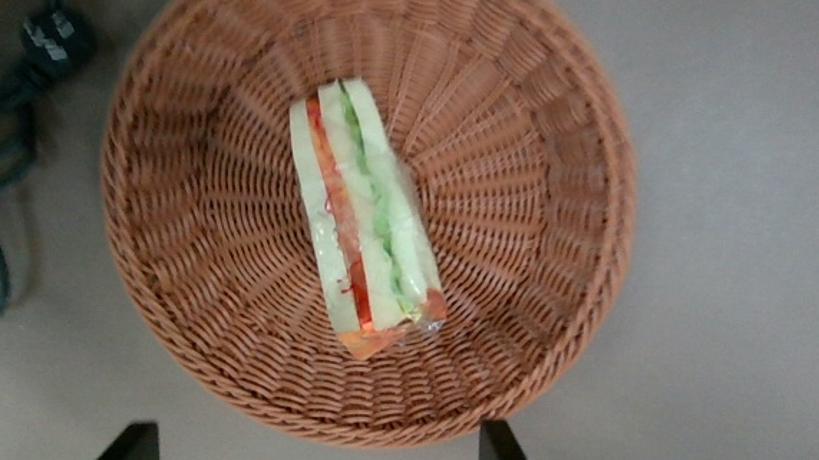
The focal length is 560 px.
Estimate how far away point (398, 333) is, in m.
0.262
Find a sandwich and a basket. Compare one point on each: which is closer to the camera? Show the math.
Sandwich: pixel (362, 217), depth: about 27.1 cm
Basket: pixel (538, 72), depth: about 30.3 cm
Compare the depths: 27.1 < 30.3
Closer to the camera: sandwich
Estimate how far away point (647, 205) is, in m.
0.341
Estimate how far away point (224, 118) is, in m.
0.338
